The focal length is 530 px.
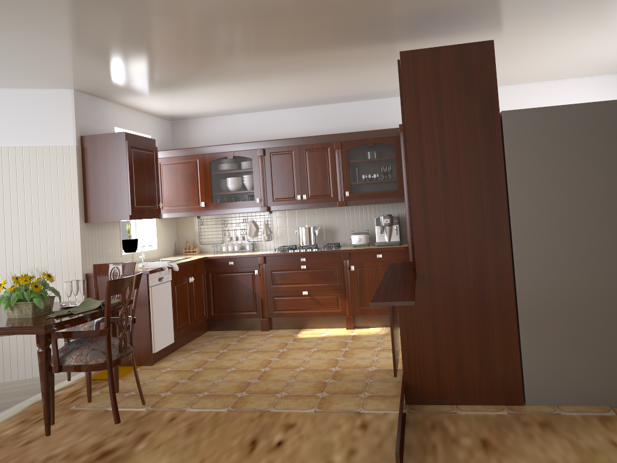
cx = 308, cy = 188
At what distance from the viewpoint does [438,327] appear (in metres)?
3.25

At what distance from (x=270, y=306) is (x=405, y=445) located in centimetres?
303

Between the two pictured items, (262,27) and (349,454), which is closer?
(349,454)

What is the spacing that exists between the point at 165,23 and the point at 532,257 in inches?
104

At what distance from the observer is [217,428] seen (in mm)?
3121

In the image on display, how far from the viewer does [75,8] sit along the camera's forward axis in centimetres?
298

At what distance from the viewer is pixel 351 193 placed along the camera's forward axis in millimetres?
5610

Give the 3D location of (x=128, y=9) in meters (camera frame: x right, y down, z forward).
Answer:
(-1.03, -1.02, 3.04)

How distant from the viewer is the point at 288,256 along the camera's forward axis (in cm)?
561

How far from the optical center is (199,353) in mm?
4857

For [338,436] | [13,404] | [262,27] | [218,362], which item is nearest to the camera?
[338,436]

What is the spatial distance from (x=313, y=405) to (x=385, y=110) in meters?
3.59

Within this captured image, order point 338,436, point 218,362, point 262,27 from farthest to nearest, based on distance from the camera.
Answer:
point 218,362 → point 262,27 → point 338,436

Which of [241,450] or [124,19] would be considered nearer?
[241,450]

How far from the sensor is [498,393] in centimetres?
317

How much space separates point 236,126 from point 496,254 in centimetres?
393

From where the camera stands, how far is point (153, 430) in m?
3.16

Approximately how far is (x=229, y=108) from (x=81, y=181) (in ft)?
6.24

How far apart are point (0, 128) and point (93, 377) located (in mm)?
2223

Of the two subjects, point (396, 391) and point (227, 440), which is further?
point (396, 391)

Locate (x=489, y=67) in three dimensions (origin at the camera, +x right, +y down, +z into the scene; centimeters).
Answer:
(110, -74, 323)

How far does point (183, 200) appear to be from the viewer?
5996 millimetres

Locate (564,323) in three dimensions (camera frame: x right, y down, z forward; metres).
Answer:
(1.49, 0.78, 3.11)
